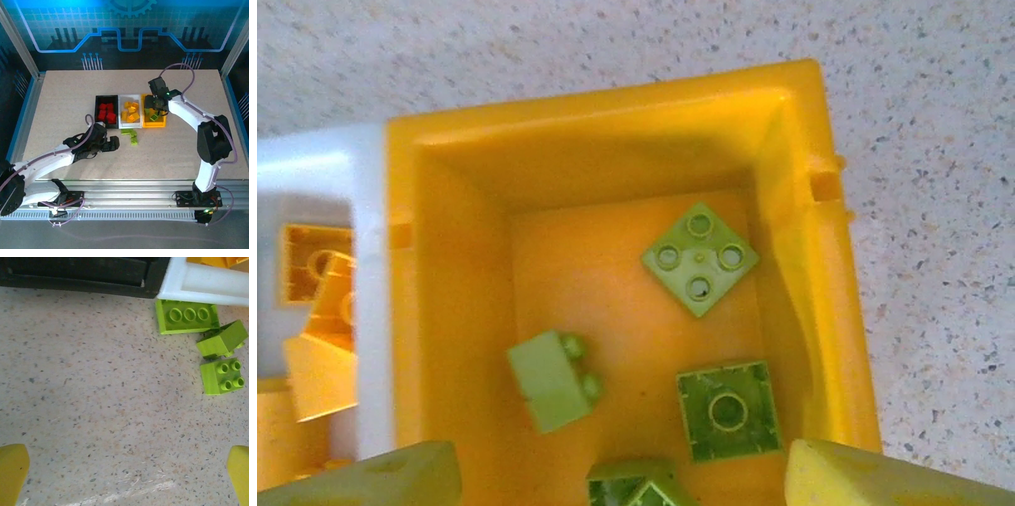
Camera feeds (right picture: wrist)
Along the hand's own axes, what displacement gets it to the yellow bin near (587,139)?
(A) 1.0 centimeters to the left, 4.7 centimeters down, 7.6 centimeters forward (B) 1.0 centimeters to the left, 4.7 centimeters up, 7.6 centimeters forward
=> B
